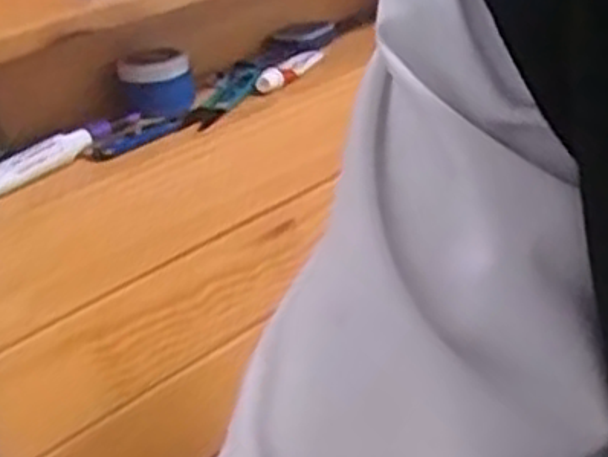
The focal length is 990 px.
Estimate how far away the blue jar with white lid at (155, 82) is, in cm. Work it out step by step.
Edges: (117, 82), (195, 82)
Actual span ≈ 5.4 cm
Span in pixels = 195 - 117 = 78 px
Depth = focal length · actual span / span in pixels = 990 · 5.4 / 78 = 68.5 cm
